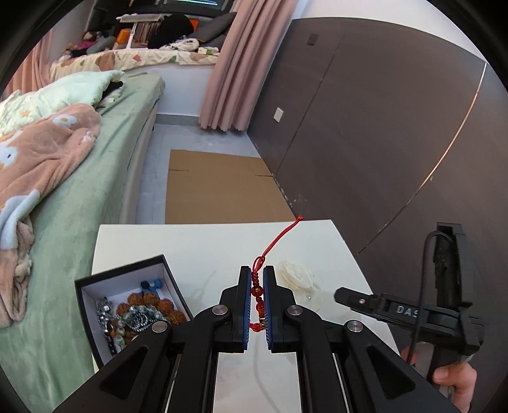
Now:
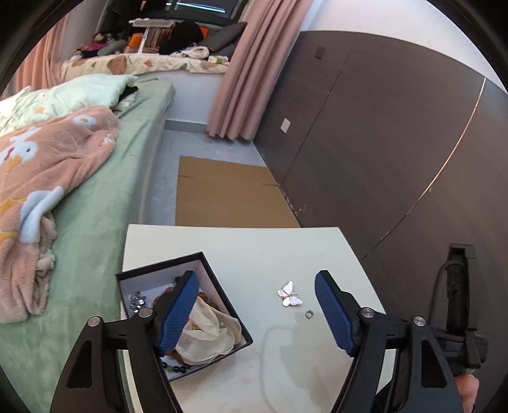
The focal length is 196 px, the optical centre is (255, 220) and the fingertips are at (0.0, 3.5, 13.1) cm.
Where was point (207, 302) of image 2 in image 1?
[172, 309]
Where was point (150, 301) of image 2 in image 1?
[115, 307]
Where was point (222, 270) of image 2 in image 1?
[202, 272]
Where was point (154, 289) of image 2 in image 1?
[120, 295]
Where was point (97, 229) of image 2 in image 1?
[70, 231]
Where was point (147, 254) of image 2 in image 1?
[118, 256]
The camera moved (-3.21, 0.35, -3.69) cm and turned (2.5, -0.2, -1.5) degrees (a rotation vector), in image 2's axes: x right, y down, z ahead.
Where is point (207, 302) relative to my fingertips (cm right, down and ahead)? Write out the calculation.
In image 1: (172, 309)
Lens distortion: too large to triangulate
Depth by eye ~ 20.8 cm
Right of the camera ~ -5.5 cm
Down from the camera ~ 9.5 cm
From the fingertips = (right, down, depth) - fingertips = (-5.5, 9.5, 20.8) - (0.0, 3.5, 13.1) = (-5.5, 6.0, 7.7) cm
If I closed now, would that point be between the fingertips? no
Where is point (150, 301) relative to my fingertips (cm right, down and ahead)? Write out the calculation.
In image 1: (115, 307)
Lens distortion: too large to triangulate
Depth by eye ~ 19.7 cm
Right of the camera ~ -12.8 cm
Down from the camera ~ 9.7 cm
From the fingertips = (right, down, depth) - fingertips = (-12.8, 9.7, 19.7) - (0.0, 3.5, 13.1) = (-12.8, 6.2, 6.6) cm
If I closed now, would that point be between the fingertips? no
